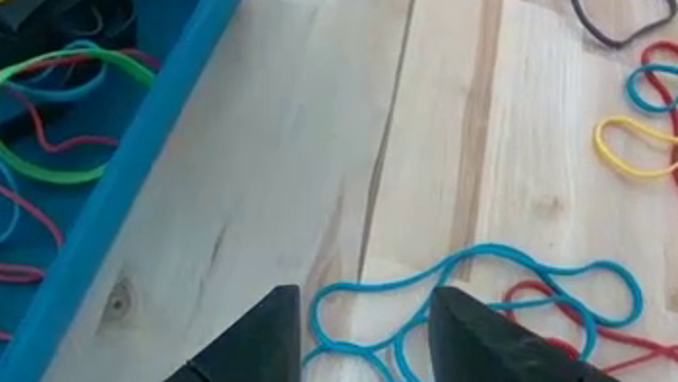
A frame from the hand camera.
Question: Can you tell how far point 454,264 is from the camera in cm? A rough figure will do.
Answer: 25

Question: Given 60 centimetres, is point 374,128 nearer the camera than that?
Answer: Yep.

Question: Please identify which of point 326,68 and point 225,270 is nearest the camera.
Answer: point 225,270

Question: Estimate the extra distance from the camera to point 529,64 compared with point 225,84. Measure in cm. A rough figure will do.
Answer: 4

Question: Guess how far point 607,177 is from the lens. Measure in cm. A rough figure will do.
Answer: 29

